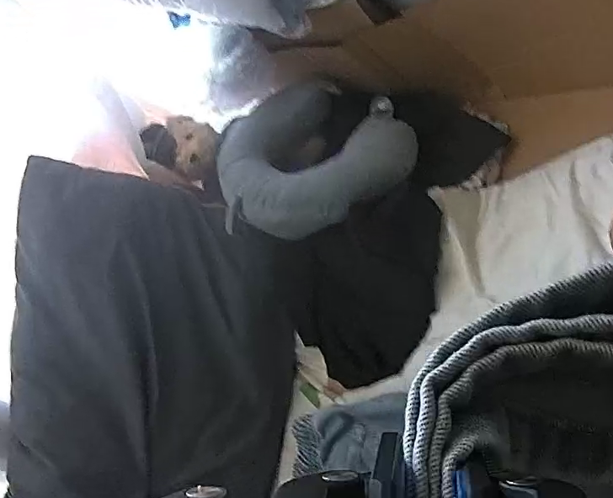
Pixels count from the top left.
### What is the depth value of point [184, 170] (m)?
approximately 0.956 meters

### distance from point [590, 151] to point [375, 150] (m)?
approximately 0.287 meters

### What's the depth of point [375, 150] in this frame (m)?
approximately 0.844 meters

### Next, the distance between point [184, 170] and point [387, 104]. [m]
approximately 0.321 meters

